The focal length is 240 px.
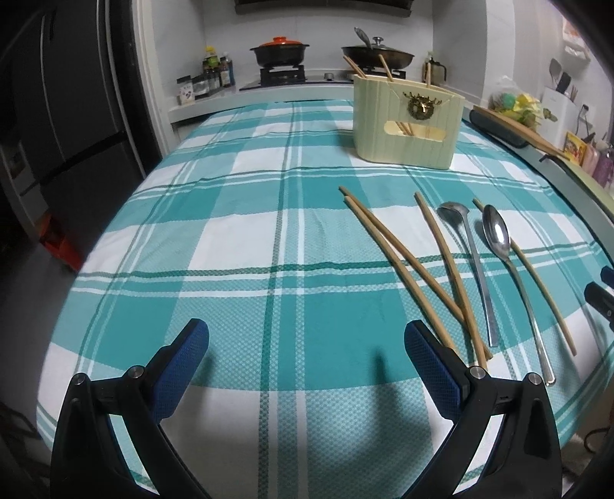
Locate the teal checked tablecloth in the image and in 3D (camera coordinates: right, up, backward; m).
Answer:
(238,230), at (-0.065, 0.023, -0.224)

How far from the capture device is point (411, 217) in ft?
0.749

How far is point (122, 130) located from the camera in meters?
0.568

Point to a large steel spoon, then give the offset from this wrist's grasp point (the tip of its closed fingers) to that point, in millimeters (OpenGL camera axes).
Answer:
(497, 234), offset (199, 55, -54)

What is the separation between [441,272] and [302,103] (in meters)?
0.667

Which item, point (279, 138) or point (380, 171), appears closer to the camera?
point (380, 171)

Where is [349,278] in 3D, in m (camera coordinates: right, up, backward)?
(0.034, -0.018, -0.180)

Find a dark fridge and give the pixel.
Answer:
(58,115)

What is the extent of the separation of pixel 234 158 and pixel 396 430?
0.392 meters

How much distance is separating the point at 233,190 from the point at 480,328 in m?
0.298

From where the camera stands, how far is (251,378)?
0.128 m

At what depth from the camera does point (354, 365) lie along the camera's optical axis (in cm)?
13.2

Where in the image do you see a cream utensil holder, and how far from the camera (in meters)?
(407, 123), 0.276 meters

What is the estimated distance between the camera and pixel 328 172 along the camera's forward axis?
297 mm

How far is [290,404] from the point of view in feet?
0.382

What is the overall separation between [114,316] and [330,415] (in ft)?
0.634

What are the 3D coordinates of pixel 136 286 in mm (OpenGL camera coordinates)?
(-159, -31, -180)

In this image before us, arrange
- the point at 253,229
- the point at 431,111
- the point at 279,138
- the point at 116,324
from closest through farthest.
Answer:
1. the point at 116,324
2. the point at 253,229
3. the point at 431,111
4. the point at 279,138

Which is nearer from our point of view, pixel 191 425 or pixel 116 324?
pixel 191 425

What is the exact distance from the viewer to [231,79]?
918mm

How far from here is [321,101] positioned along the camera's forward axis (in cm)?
63.6
